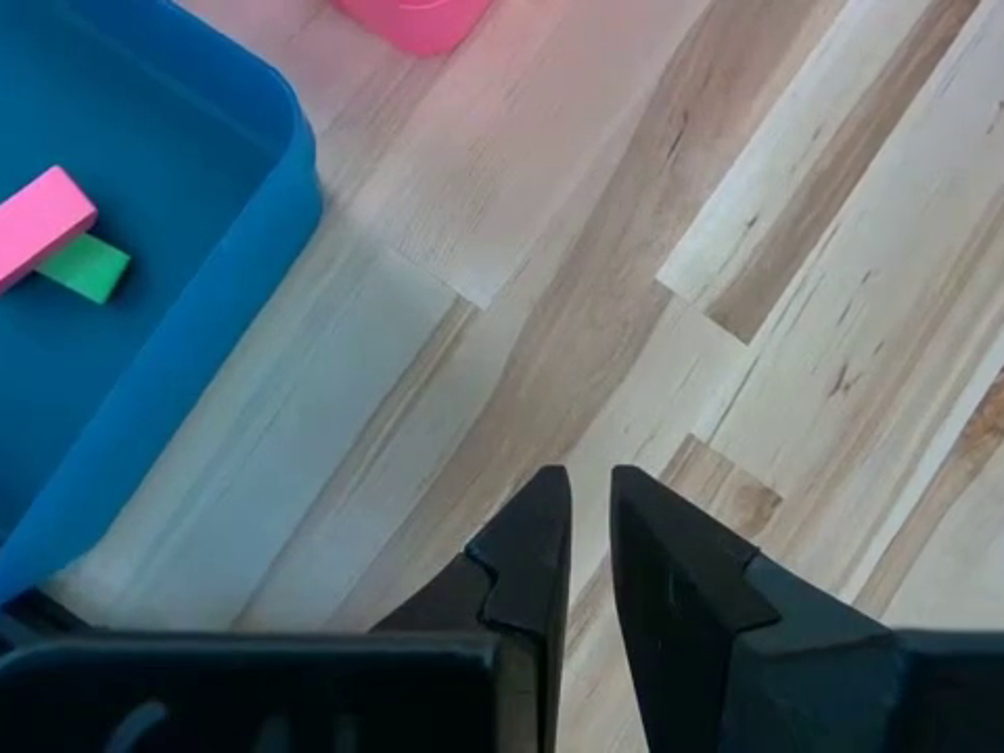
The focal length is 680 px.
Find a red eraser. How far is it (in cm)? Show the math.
Position in the image: (42, 218)
Endpoints: (2, 206), (41, 260)
Size in pixels = √((41 − 2)² + (260 − 206)²) = 67 px
Actual size ≈ 2.2 cm
Distance from the camera = focal length × actual size / size in pixels = 680 × 2.2 / 67 = 22.3 cm
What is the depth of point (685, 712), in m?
0.07
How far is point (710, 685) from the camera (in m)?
0.06
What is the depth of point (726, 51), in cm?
26.0
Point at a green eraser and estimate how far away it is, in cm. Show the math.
Position in the image: (88, 264)
Endpoints: (58, 251), (117, 282)
Size in pixels = √((117 − 58)² + (282 − 251)²) = 67 px
Actual size ≈ 2.2 cm
Distance from the camera = focal length × actual size / size in pixels = 680 × 2.2 / 67 = 22.3 cm
